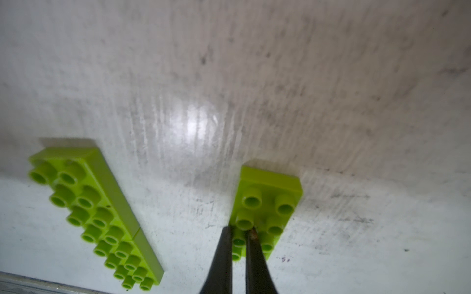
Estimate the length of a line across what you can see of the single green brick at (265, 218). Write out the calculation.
Real size ≈ 3.0 cm
Endpoints: (232, 211), (286, 223)
Apparent size = √((286 - 232)² + (223 - 211)²) = 55 px
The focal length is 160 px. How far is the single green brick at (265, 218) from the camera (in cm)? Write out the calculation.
Depth = focal length × real size / apparent size = 160 × 3.0 / 55 = 8.7 cm
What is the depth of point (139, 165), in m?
0.092
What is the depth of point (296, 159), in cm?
8.5
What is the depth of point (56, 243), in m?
0.135
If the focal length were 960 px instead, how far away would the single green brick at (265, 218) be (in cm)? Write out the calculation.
Depth = focal length × real size / apparent size = 960 × 3.0 / 55 = 52.4 cm
